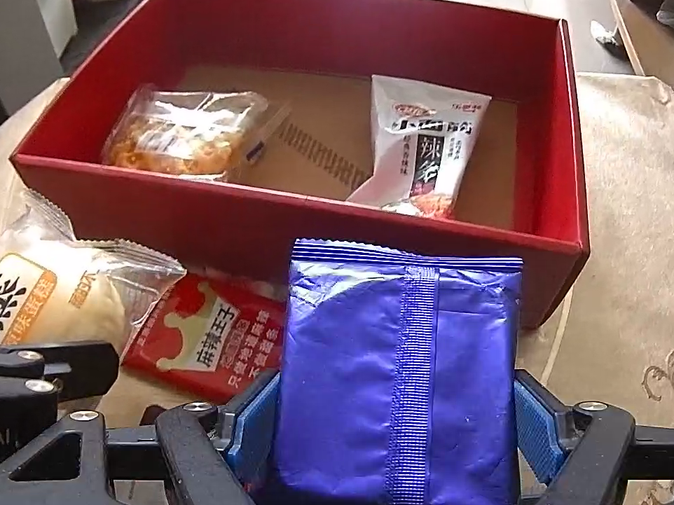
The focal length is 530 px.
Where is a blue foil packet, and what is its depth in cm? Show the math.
Pixel: (394, 422)
Edges: (280, 381), (512, 387)
Apparent size = sqrt((512 - 280)^2 + (387 - 381)^2) = 232 px
Real size: about 5.7 cm
Distance = focal length * real size / apparent size = 530 * 5.7 / 232 = 13.0 cm
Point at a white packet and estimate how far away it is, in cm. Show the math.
Pixel: (425, 128)
Edges: (374, 139), (468, 159)
Apparent size = sqrt((468 - 374)^2 + (159 - 139)^2) = 96 px
Real size: about 5.2 cm
Distance = focal length * real size / apparent size = 530 * 5.2 / 96 = 28.7 cm
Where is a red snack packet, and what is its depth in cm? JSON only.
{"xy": [211, 337], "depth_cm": 23.1}
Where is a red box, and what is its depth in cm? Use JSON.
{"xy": [195, 33], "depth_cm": 33.3}
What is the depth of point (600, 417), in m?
0.09
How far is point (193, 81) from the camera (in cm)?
34.2
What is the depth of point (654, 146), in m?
0.33
